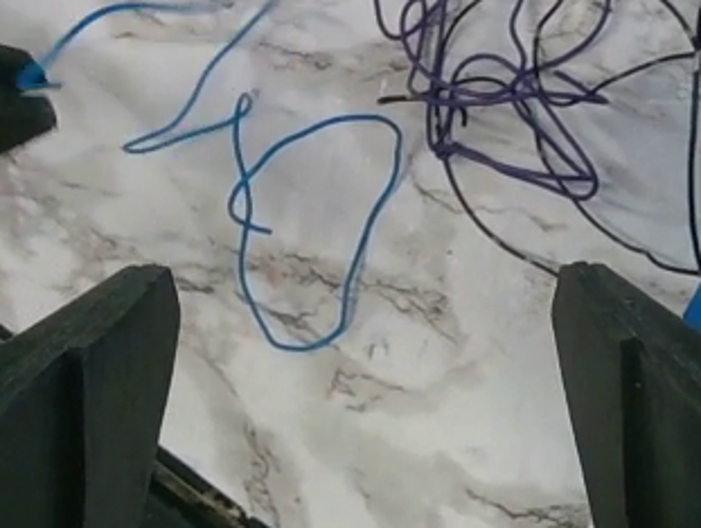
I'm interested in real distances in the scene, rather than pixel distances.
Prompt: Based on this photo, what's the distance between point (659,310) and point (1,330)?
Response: 35.3 cm.

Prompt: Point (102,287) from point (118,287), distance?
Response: 0.2 cm.

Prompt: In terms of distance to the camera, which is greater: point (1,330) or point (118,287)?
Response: Point (1,330).

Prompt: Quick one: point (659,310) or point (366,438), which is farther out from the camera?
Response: Point (366,438).

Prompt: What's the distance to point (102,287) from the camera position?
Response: 13.0 cm.

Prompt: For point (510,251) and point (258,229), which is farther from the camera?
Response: Point (258,229).

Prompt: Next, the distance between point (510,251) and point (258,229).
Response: 10.0 cm.

